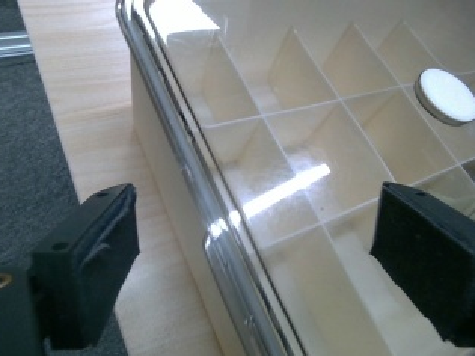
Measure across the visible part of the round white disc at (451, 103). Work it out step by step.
Physical size ≈ 3.4 cm
Endpoints: (421, 73), (469, 121)
Apparent size = √((469 - 421)² + (121 - 73)²) = 68 px
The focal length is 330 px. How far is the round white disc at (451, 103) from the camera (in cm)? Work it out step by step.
Distance = focal length × physical size / apparent size = 330 × 3.4 / 68 = 16.5 cm
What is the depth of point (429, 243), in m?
0.075
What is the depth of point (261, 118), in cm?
17.5
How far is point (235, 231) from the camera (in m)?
0.106
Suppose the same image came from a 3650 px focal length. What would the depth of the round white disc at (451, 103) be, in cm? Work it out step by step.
Distance = focal length × physical size / apparent size = 3650 × 3.4 / 68 = 182.5 cm
